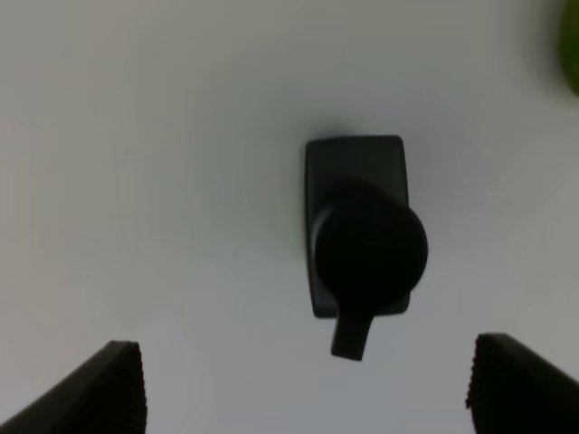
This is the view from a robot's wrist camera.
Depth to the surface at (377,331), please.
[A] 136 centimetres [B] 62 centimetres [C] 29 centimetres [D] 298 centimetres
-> [C] 29 centimetres
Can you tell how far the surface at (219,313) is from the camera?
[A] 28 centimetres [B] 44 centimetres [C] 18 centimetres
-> [A] 28 centimetres
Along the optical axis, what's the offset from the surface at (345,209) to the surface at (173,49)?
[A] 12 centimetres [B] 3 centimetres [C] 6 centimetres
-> [A] 12 centimetres
